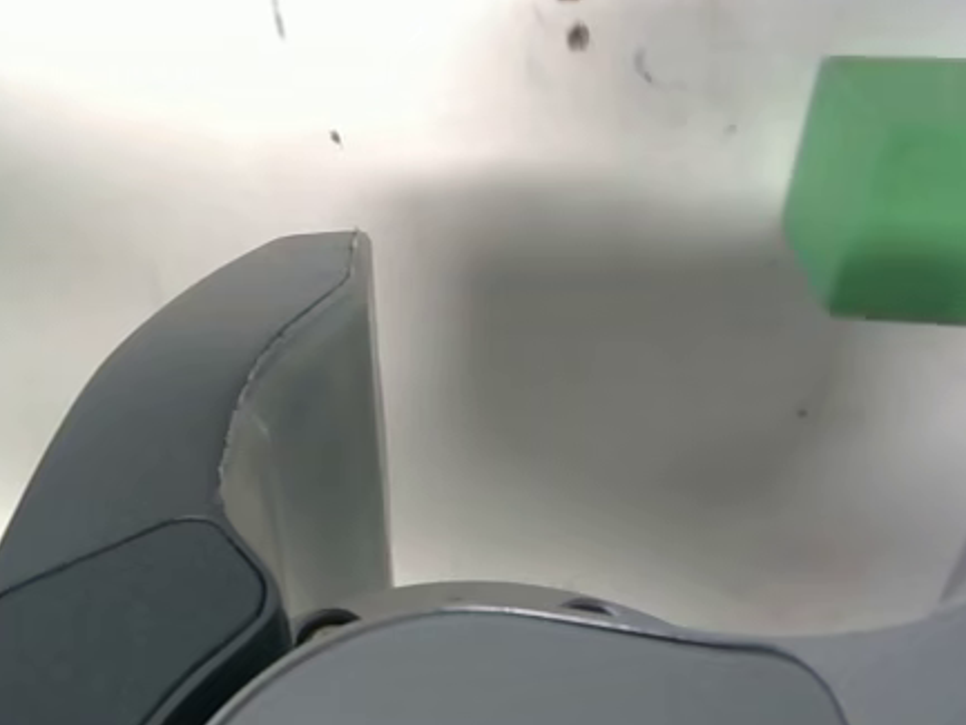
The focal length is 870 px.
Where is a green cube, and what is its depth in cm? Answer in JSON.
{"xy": [933, 190], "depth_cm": 15.2}
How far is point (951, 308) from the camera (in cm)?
16.3
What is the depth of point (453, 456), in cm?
26.0
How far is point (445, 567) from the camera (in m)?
0.29
